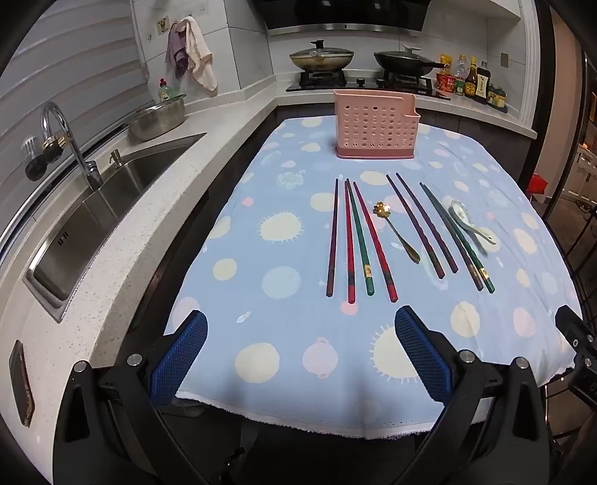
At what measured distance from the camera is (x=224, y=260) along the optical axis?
30.5 cm

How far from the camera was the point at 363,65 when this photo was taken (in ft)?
3.43

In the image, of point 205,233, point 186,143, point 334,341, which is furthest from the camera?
point 186,143

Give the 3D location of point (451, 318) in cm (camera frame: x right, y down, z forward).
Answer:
(17.4, 8.8, 21.0)

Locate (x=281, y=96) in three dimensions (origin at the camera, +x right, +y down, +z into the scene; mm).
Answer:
(-69, -582, 784)

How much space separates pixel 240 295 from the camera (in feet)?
0.88

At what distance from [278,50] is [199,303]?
57.87 inches

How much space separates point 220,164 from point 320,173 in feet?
0.69

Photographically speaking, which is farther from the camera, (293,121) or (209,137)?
(293,121)

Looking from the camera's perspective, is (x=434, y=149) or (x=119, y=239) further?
(x=434, y=149)

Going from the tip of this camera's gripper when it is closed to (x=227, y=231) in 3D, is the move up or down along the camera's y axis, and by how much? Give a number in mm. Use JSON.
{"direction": "up", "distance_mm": 51}

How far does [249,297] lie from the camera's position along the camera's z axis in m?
0.26

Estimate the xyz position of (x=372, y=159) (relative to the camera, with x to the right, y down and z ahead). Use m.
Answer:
(0.159, -0.180, 0.461)

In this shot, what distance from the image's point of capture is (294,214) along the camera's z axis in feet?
1.17

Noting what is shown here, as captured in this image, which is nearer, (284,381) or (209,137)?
(284,381)

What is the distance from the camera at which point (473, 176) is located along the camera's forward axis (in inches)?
15.69

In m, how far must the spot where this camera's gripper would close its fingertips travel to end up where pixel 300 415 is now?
0.13

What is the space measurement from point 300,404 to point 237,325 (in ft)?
0.37

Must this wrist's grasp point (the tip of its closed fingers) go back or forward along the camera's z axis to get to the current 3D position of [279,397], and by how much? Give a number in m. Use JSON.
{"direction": "forward", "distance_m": 0.051}

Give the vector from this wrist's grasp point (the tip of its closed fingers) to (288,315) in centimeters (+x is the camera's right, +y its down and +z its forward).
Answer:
(-1.2, 4.5, 11.3)

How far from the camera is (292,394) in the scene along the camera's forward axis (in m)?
0.18

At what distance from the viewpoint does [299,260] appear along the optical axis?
11.62 inches

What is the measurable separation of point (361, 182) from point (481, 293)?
277 millimetres

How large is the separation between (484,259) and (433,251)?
9.2 cm

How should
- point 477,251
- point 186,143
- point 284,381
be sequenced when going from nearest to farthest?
1. point 284,381
2. point 477,251
3. point 186,143

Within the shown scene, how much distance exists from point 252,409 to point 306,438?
58mm

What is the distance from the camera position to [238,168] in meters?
0.56
